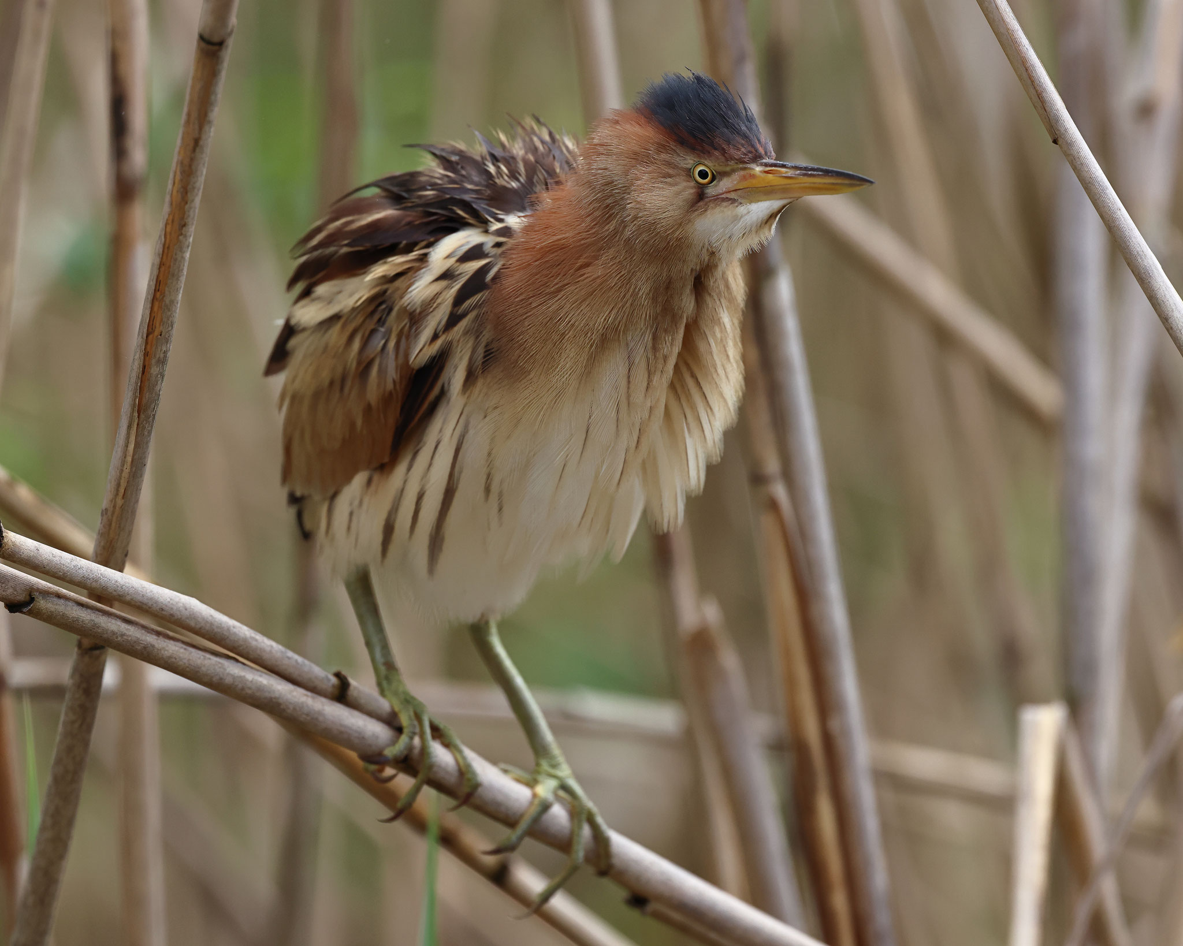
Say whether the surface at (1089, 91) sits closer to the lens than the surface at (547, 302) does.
no
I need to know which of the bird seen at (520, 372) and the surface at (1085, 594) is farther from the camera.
surface at (1085, 594)
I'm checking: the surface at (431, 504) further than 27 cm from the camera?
yes
